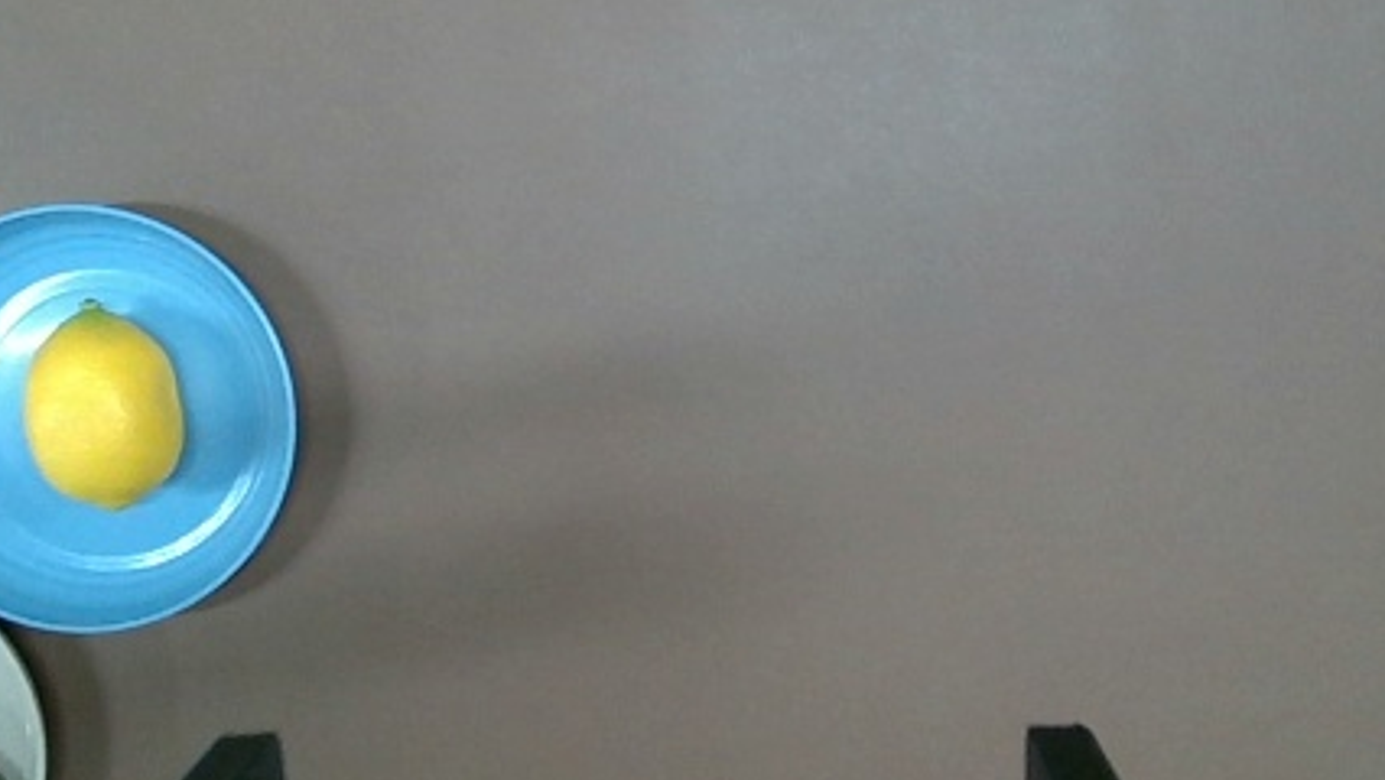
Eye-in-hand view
Query: Can you tell whether the lemon is broader than 0.05 metres?
a: Yes b: No
Result: a
